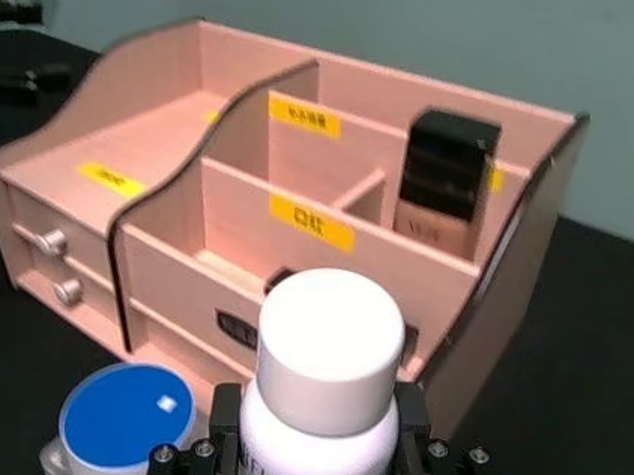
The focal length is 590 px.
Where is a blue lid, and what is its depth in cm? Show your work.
Pixel: (123, 411)
Endpoints: (60, 416), (193, 416)
Size in the image = 193 − 60 = 133 px
Real size ≈ 5.3 cm
Distance from the camera = focal length × real size ÷ size in the image = 590 × 5.3 ÷ 133 = 23.5 cm
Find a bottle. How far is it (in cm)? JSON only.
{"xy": [317, 411], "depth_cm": 12.9}
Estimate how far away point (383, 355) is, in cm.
13.0
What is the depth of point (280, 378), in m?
0.130
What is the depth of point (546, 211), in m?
0.290
